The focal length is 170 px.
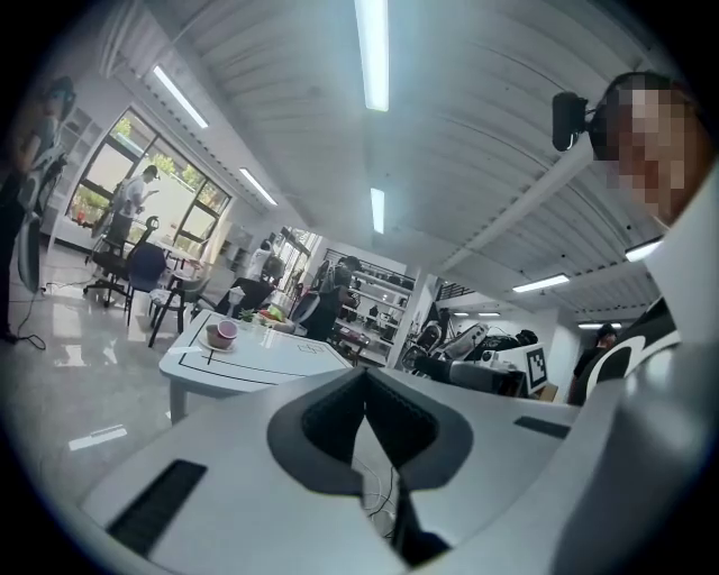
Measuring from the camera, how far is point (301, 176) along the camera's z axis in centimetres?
268.6

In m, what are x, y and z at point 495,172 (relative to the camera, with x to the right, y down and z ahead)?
(1.430, -1.228, 1.322)

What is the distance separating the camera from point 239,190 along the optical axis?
366.7cm

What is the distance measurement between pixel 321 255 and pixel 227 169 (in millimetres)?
3361

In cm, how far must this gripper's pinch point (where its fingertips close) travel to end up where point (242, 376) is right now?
52.1

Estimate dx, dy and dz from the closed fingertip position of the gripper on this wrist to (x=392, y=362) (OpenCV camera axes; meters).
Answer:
(0.723, 1.732, 3.701)

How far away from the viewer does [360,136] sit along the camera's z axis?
5.223ft

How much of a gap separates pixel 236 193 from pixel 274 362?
209.67 inches

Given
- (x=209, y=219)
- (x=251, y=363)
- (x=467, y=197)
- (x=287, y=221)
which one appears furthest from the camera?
(x=287, y=221)

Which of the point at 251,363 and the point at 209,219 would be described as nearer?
the point at 251,363

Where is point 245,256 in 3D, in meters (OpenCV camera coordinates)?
(-3.397, -0.897, 4.365)

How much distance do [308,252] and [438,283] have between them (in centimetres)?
470.0

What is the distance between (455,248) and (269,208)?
17.657ft

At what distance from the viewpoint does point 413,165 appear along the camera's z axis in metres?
1.76

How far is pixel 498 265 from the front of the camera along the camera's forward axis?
9.927 ft

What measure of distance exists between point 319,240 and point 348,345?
3.21m

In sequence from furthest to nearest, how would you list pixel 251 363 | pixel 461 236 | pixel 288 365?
pixel 461 236, pixel 288 365, pixel 251 363

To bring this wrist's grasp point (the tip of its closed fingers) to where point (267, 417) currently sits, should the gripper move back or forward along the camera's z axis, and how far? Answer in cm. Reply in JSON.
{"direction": "back", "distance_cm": 5.5}

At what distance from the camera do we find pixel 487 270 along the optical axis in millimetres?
3407

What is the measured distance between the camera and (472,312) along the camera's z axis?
5.58 metres

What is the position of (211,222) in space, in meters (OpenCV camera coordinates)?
(-4.060, -1.746, 3.553)

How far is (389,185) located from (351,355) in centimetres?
269.2

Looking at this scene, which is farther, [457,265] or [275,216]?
[275,216]

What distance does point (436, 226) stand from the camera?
278.4 centimetres

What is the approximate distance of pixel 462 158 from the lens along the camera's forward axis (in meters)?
1.39

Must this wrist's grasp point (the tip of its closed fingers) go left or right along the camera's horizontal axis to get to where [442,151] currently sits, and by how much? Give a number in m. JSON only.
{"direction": "right", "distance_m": 0.840}

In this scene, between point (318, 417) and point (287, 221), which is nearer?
point (318, 417)
